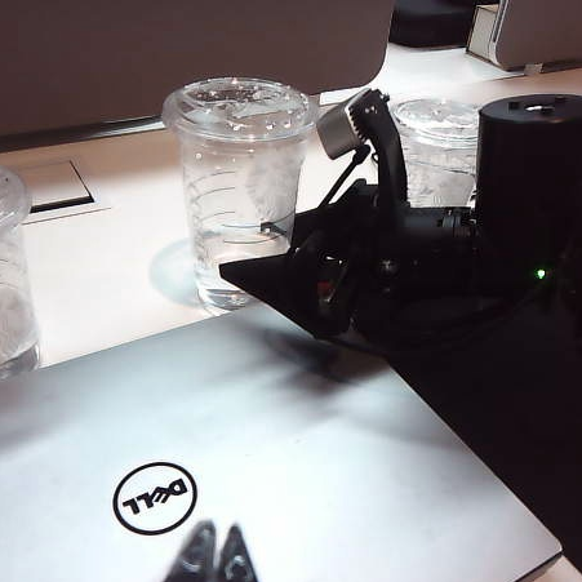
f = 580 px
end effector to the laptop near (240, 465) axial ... 163 mm
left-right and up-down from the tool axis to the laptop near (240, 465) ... left by 11 mm, down by 138 mm
